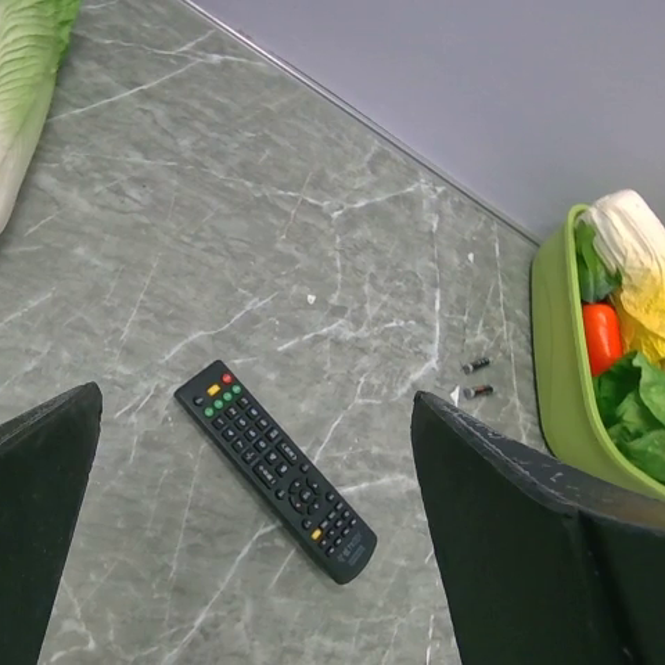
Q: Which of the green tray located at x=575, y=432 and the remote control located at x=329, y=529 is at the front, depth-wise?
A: The remote control
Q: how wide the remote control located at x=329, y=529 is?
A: Approx. 4.5 cm
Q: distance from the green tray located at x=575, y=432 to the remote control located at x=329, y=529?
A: Approx. 28.9 cm
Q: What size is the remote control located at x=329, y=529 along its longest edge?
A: Approx. 18.5 cm
